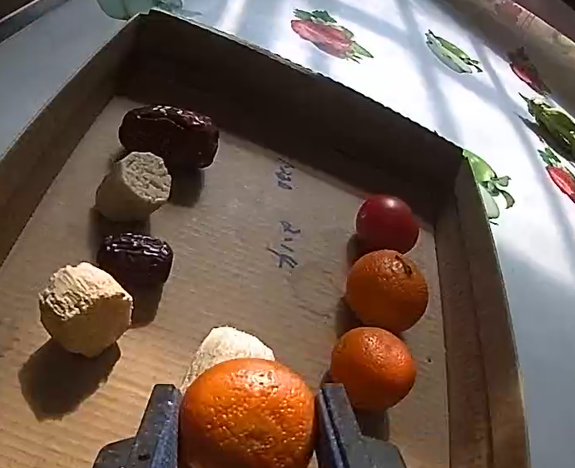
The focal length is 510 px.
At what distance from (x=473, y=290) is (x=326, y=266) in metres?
0.074

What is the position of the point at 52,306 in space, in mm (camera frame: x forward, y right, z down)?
(139, -70, 21)

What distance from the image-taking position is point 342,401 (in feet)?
0.351

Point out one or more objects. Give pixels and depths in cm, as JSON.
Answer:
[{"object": "red tomato", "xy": [387, 222], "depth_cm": 23.2}, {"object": "cardboard tray", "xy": [489, 370], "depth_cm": 20.2}]

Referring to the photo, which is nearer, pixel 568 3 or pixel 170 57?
pixel 170 57

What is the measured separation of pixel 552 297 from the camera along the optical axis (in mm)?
304

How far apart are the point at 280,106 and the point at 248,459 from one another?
0.695 ft

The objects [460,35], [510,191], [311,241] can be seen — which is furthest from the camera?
[460,35]

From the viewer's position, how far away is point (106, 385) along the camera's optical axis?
153mm

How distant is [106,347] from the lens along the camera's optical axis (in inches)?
6.36

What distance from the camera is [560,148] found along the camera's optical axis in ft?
1.642

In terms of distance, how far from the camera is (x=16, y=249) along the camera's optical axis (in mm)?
171

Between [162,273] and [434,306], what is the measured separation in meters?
0.138

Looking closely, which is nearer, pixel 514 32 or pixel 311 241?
pixel 311 241

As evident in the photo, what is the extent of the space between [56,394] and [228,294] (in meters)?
0.077

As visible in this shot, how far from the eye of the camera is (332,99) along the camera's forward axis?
0.274m

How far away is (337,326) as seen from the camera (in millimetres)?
209

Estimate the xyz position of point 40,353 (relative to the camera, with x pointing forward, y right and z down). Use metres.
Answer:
(0.150, -0.081, 0.039)
